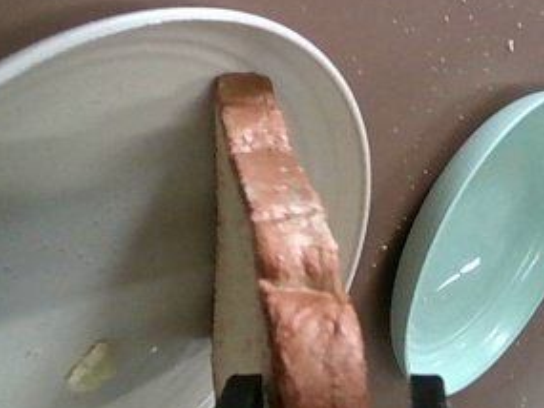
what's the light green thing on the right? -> A shallow dish or plate
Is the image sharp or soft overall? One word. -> Soft
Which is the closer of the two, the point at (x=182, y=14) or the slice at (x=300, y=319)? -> the slice at (x=300, y=319)
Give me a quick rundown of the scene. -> A piece of bread with a brown crust stands over a large pale plate, with the dark tips of the gripper at the bottom edge. A light green dish sits to the right on a brown surface. Crumbs are scattered around, and a small yellowish scrap lies on the plate.
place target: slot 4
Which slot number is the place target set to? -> The place target is set to slot 4.
